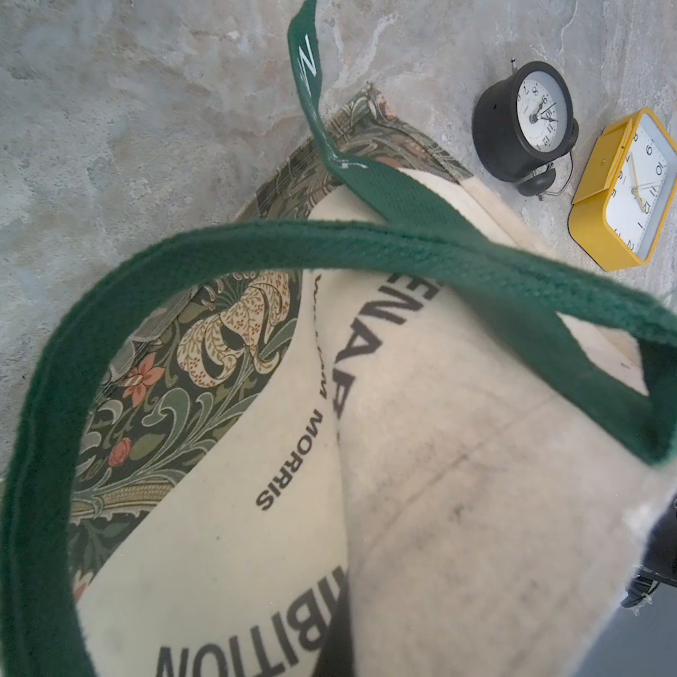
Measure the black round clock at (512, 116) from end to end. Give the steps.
Real span: about 10.2 cm
Endpoints: (479, 98), (571, 148)
Apparent span = sqrt((571 - 479)^2 + (148 - 98)^2) = 105 px
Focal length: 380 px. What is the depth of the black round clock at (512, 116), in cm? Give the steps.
Distance from the camera = focal length * real span / apparent span = 380 * 10.2 / 105 = 36.9 cm
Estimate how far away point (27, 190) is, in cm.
23.5
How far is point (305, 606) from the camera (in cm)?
7.8
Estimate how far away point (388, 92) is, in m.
0.336
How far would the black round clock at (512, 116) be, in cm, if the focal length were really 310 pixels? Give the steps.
Distance from the camera = focal length * real span / apparent span = 310 * 10.2 / 105 = 30.1 cm
